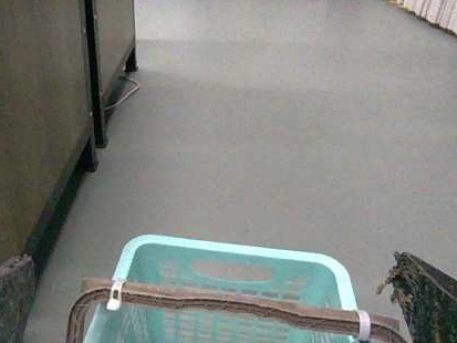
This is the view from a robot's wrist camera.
Prompt: how far should the hand go to the side and up or down to be in front of the handle near (303, 316)
In centimetres, please. No need to be exact.
Response: Shift 10 cm right and 20 cm down.

Prompt: What's the along-axis gap between the gripper tips and the handle near (303, 316) in centimetres? No need to be exact.
Response: I'd say 16 cm.

